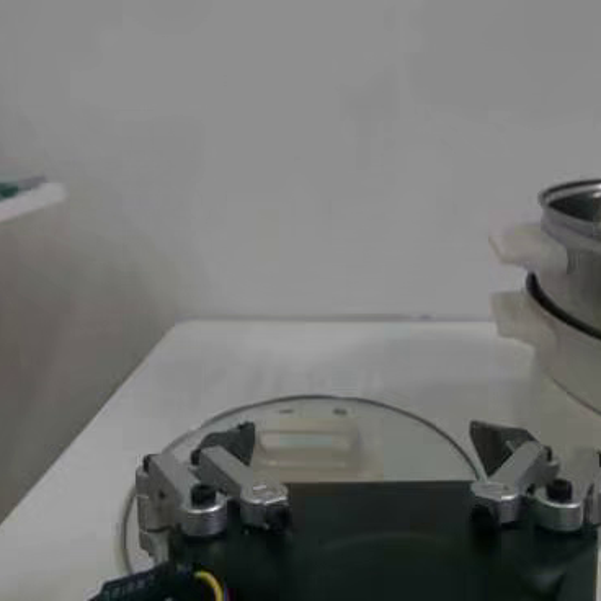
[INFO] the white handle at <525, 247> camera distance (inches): 15
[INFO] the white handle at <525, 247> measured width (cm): 4
